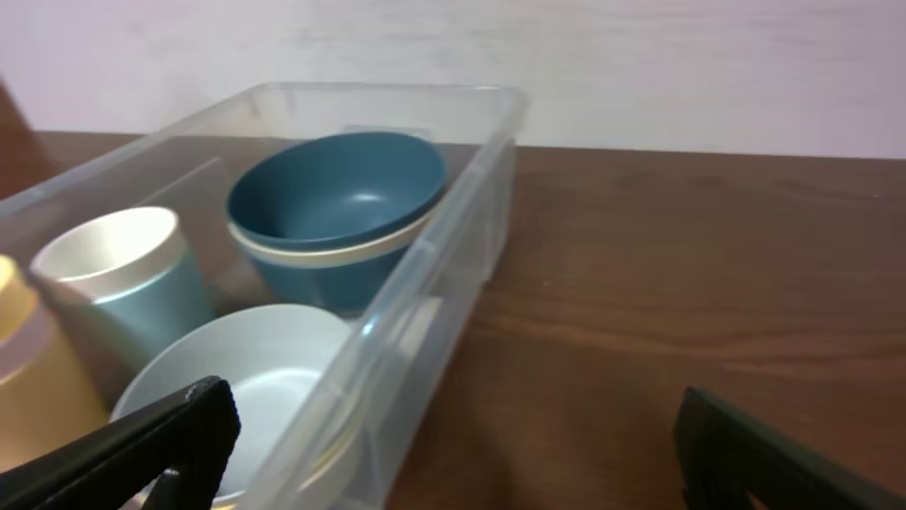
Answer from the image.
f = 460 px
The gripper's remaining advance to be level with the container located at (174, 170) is 11.4 inches.
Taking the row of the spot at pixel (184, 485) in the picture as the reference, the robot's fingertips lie above it.
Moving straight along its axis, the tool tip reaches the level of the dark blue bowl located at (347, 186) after 13.4 inches.
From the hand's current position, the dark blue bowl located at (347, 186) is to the left.
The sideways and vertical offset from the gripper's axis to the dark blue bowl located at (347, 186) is 3.8 inches to the left and 1.9 inches down.
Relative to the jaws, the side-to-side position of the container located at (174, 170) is 8.8 inches to the left.
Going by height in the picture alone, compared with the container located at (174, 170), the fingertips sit lower.
